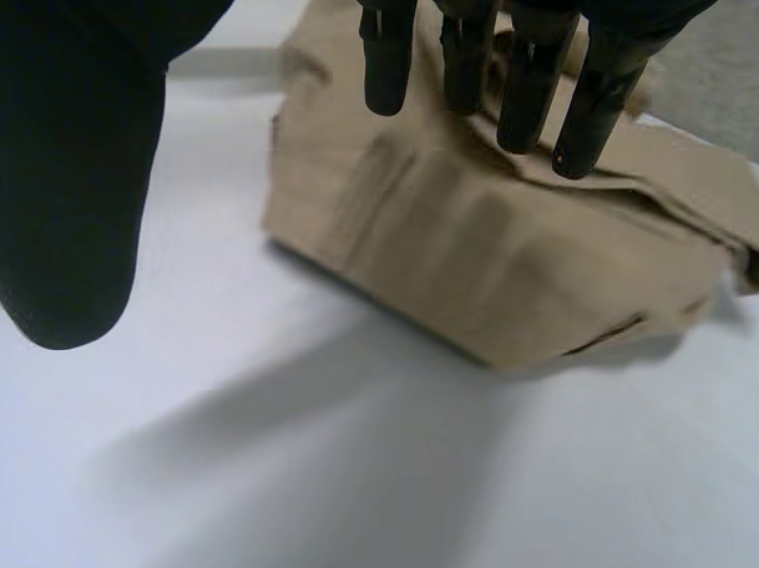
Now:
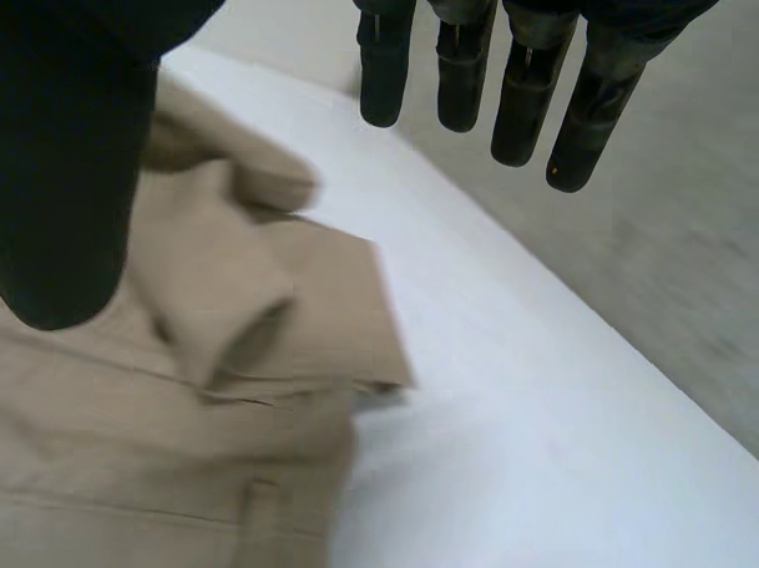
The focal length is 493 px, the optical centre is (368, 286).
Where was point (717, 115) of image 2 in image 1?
out of view
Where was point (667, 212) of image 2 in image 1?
out of view
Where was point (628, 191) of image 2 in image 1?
out of view
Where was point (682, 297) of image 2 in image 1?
[715, 53]
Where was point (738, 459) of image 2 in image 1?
out of view
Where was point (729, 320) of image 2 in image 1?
out of view
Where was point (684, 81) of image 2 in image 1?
out of view
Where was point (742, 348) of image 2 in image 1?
out of view
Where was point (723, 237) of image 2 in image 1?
out of view
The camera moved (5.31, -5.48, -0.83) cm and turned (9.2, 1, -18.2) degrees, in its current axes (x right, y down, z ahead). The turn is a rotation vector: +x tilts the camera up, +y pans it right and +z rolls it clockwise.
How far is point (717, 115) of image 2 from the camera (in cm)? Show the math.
Same point in image 1: out of view, so can't triangulate
Depth by eye ≈ 59.0 cm
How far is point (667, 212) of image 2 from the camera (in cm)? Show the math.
Same point in image 1: out of view, so can't triangulate
Depth by eye ≈ 62.9 cm
